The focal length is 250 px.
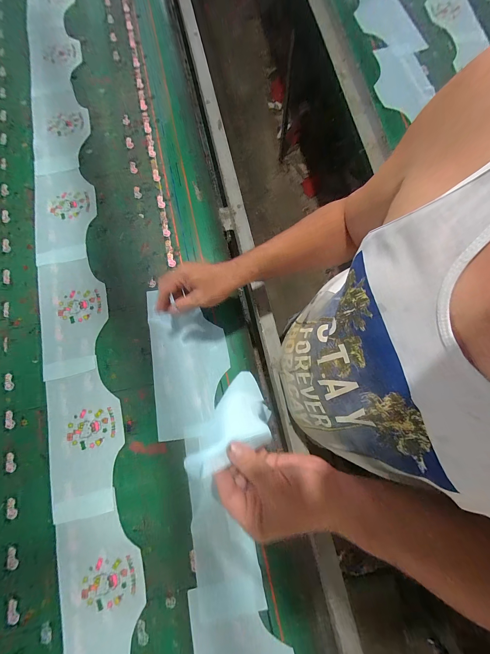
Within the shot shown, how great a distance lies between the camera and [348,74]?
0.769 metres

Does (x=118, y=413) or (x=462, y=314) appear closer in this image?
(x=462, y=314)

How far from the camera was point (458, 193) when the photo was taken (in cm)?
19.8

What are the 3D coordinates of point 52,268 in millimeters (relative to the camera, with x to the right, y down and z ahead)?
(-426, -130, 563)

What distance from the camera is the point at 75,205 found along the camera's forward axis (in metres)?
0.603

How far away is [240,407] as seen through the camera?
1.419 ft

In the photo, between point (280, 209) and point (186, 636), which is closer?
point (186, 636)

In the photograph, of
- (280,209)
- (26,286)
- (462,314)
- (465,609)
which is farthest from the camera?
(280,209)

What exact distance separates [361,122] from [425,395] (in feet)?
2.661

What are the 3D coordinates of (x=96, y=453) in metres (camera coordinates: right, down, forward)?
(-0.278, 0.237, 0.475)

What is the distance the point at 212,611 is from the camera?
0.422 m

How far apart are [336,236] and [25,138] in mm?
824

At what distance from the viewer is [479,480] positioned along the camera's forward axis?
198mm

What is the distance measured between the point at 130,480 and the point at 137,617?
0.679 ft

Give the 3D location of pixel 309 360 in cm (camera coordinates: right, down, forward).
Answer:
(9.1, 4.8, 35.6)

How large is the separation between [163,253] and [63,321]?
0.254m

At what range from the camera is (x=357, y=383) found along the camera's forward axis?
0.972 feet

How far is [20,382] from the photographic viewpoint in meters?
0.509

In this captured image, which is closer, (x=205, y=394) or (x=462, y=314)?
(x=462, y=314)

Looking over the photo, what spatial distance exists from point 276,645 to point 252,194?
6.038 ft

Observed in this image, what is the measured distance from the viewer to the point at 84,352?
516 millimetres

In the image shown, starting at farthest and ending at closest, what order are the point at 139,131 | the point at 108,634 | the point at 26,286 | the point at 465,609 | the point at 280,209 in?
the point at 280,209
the point at 139,131
the point at 26,286
the point at 108,634
the point at 465,609

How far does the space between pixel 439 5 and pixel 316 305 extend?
121.9 centimetres
